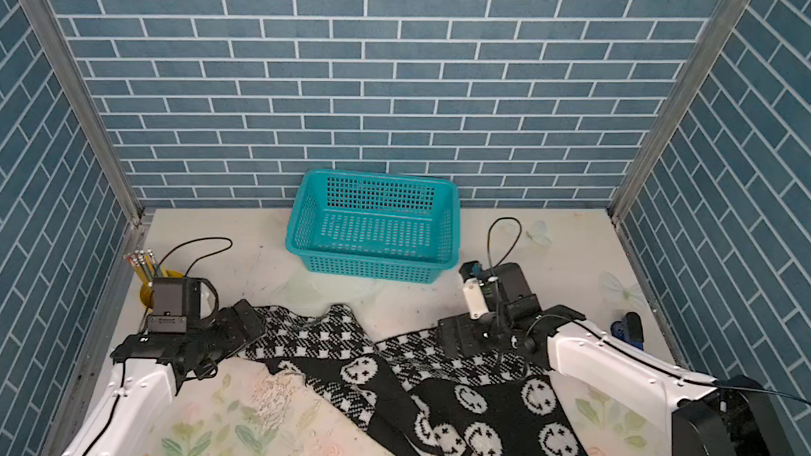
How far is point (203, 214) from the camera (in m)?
1.240
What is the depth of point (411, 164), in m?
1.157
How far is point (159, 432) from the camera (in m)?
0.891
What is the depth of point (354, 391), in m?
0.903
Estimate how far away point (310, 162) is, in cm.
116.1
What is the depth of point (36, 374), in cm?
90.2
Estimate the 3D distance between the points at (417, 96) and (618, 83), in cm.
39.8
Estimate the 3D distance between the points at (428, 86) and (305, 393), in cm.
64.4
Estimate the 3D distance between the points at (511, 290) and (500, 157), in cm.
53.1
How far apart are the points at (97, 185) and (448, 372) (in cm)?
84.5
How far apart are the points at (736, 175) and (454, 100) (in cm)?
52.1
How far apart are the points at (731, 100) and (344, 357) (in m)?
0.830
